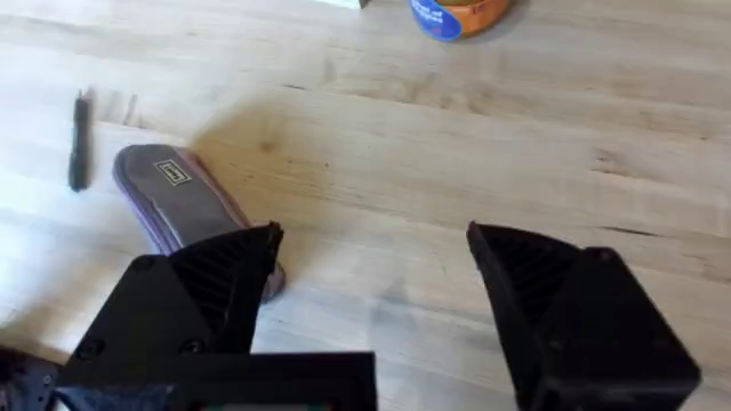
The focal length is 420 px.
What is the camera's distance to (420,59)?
51.1 centimetres

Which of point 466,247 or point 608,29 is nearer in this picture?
point 466,247

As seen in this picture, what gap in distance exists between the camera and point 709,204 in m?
0.42

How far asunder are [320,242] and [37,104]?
0.45 m

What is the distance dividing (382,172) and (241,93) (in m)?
0.21

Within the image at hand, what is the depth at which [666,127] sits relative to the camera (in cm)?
44.6

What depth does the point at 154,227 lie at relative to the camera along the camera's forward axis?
396 millimetres

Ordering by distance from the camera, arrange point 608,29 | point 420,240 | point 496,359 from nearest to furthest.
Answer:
point 496,359, point 420,240, point 608,29

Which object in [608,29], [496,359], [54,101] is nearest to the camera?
[496,359]

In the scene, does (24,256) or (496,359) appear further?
(24,256)

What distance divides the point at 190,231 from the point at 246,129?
6.51 inches

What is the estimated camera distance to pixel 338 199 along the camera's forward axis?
47.6 cm

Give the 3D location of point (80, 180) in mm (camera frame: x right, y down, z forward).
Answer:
(-368, -24, 531)

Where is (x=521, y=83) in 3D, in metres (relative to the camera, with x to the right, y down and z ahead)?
(0.175, -0.134, 0.484)

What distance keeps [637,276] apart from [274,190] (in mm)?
394

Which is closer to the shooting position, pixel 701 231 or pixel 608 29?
pixel 701 231

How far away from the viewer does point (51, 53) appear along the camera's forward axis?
59.6cm

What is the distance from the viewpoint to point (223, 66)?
0.55m

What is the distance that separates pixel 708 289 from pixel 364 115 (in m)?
0.39

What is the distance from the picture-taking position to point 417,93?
1.637 feet

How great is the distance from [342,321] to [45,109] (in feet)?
1.65

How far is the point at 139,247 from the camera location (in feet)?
1.62

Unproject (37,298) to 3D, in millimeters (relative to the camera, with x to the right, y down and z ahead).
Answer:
(-397, 118, 497)
